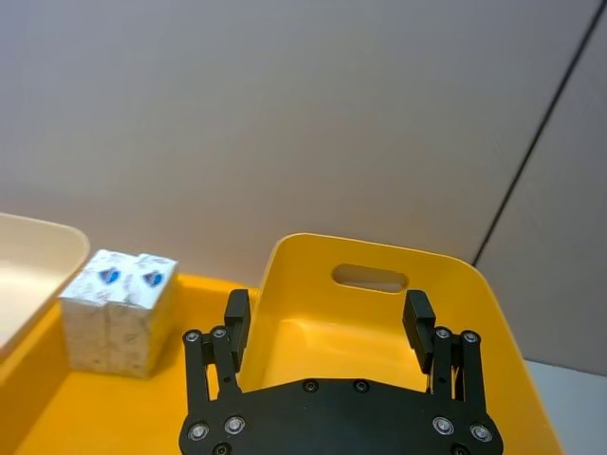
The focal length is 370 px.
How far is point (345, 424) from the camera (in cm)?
11.0
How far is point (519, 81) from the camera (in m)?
0.27
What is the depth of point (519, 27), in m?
0.25
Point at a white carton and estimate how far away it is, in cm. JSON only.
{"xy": [98, 284], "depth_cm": 30.4}
